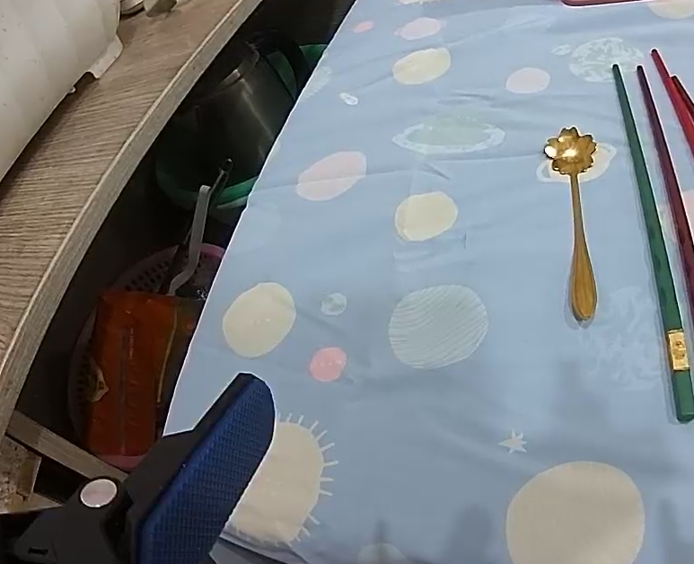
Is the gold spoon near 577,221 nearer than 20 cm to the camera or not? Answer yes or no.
no
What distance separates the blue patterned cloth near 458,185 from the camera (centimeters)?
I'd say 30.5 cm.
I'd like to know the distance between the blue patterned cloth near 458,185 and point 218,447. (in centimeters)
I get 24.0 cm.
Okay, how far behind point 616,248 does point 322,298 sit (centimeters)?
Around 5.9 cm deeper.
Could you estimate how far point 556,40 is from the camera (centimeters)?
The depth is 34.9 cm.
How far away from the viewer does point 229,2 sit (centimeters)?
It's 45.9 cm away.
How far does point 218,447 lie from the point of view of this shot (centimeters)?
I'd estimate 9.8 cm.
